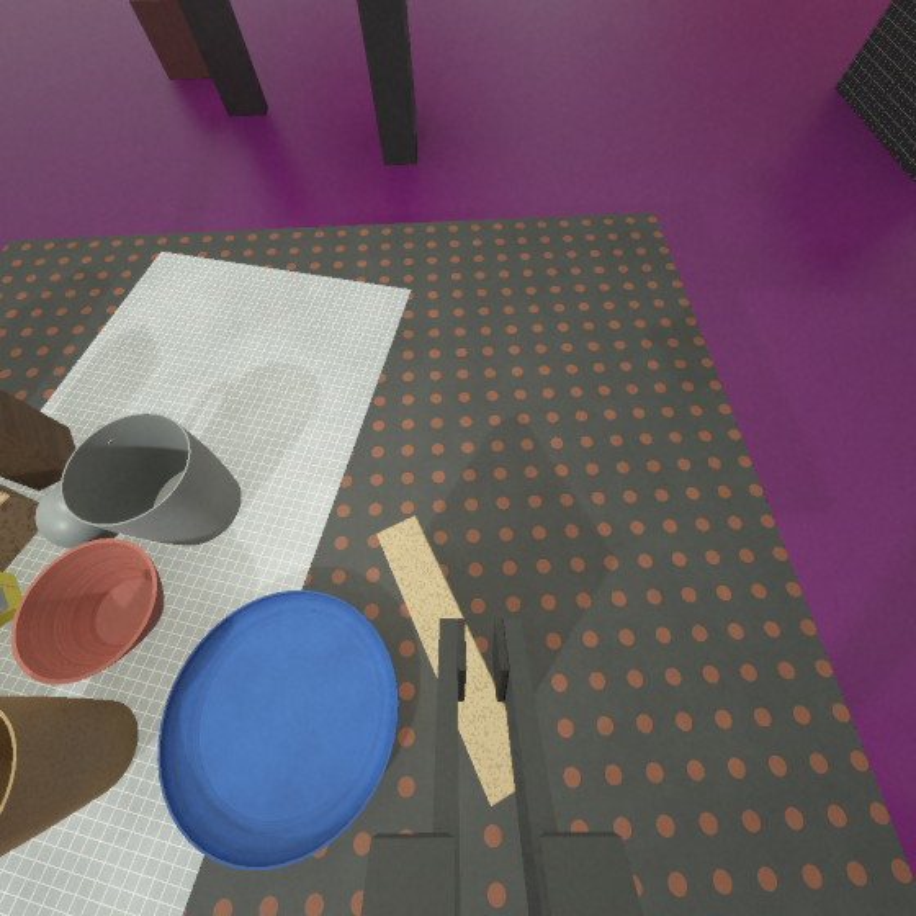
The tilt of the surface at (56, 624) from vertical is 28 degrees.
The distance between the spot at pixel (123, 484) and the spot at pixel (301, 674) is 23.0cm.
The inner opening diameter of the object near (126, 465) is 9.2cm.
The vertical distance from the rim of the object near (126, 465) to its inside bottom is 8.8cm.
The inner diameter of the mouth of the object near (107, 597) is 9.9cm.
